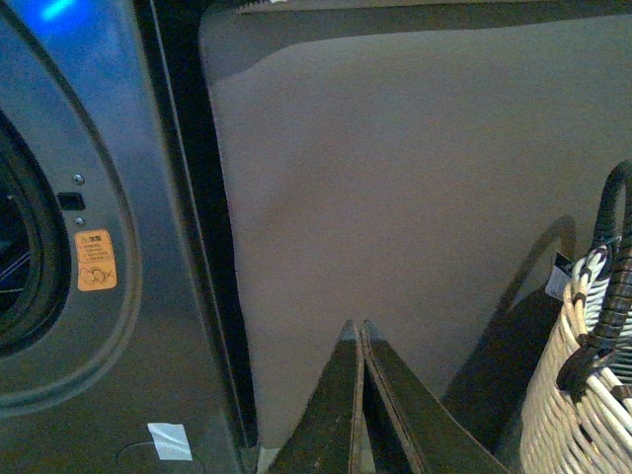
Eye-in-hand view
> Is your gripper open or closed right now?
It looks closed
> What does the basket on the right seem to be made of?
Woven rope or cord
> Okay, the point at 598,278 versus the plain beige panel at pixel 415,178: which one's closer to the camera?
the point at 598,278
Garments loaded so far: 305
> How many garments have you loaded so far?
I have loaded 305 garments so far.
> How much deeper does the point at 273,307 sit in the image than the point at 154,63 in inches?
5.1 inches
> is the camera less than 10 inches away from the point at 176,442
no
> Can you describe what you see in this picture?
A silver machine with a round door stands on the left, a plain grey panel fills the middle, and a woven basket with a dark handle is on the right, with your gripper at the bottom.
